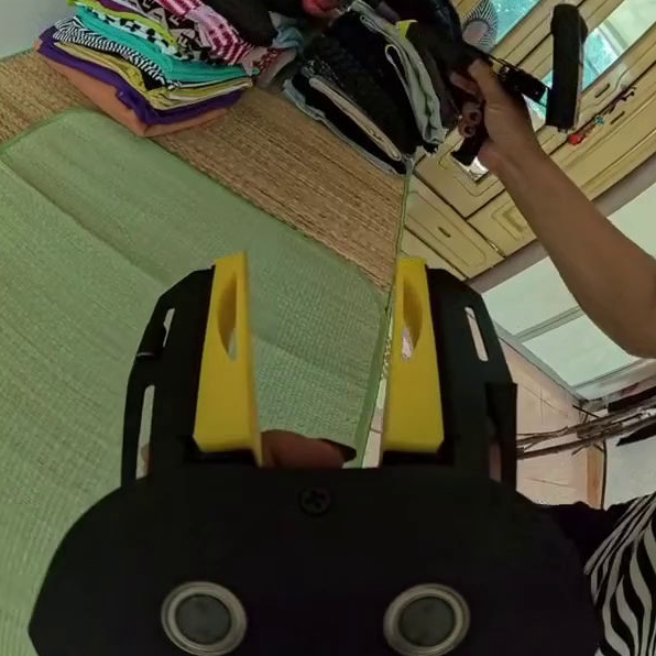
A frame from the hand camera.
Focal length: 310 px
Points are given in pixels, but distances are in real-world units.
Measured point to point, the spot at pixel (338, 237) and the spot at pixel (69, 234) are 49.5 cm apart.
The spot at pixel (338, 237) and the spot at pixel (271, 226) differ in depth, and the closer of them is the spot at pixel (271, 226).
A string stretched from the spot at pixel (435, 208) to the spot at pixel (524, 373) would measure 191.7 cm.
